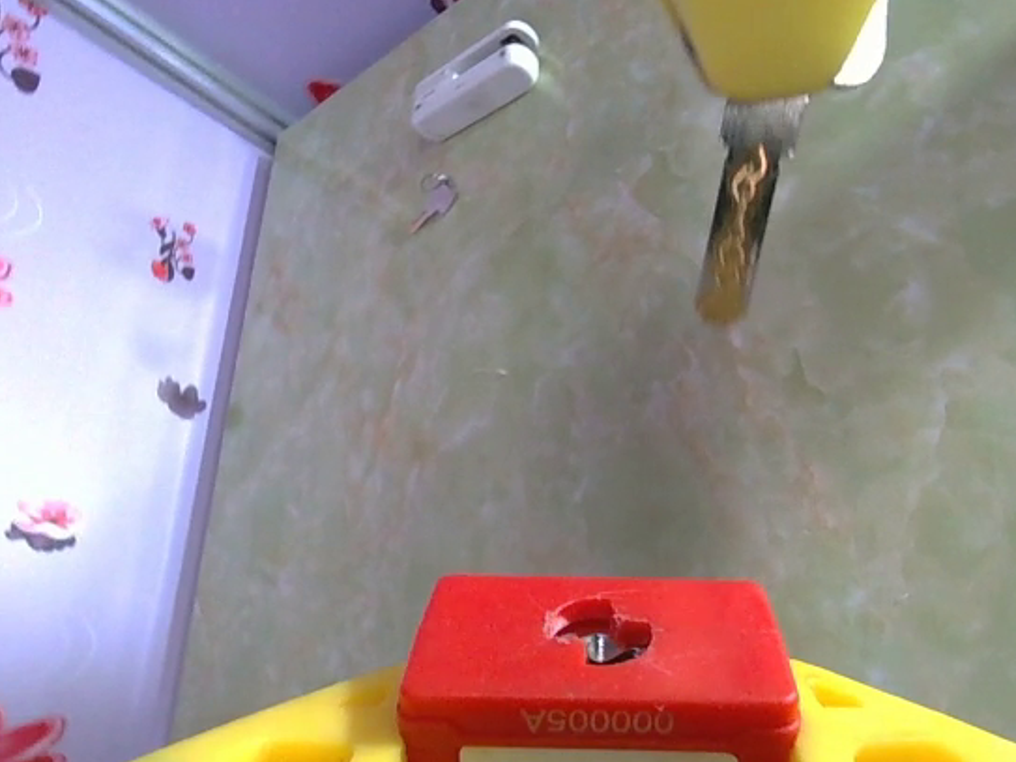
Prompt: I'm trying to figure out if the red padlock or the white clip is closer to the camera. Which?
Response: The red padlock.

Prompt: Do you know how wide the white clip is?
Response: 4.7 cm.

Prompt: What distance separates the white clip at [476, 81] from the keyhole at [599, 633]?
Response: 49.9 cm.

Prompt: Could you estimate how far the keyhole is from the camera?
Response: 8.0 cm.

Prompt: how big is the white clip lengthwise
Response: 10.9 cm.

